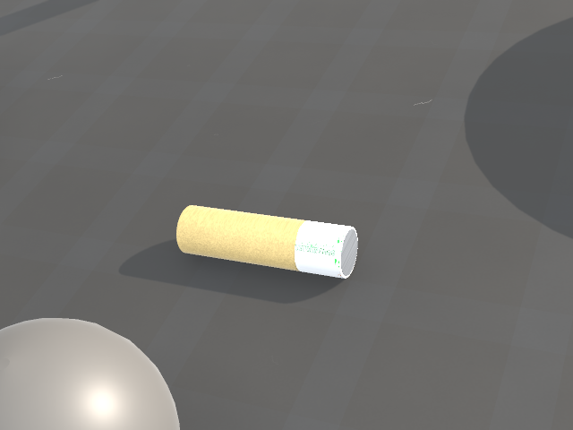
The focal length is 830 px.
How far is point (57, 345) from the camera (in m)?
0.203
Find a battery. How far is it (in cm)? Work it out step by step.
Position in the image: (269, 240)
Edge pixels: (177, 225), (356, 253)
Size in pixels = √((356 - 177)² + (253 - 225)²) = 181 px
Physical size ≈ 6.7 cm
Distance = focal length × physical size / size in pixels = 830 × 6.7 / 181 = 30.7 cm
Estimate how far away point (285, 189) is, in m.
0.339
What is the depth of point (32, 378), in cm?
19.4
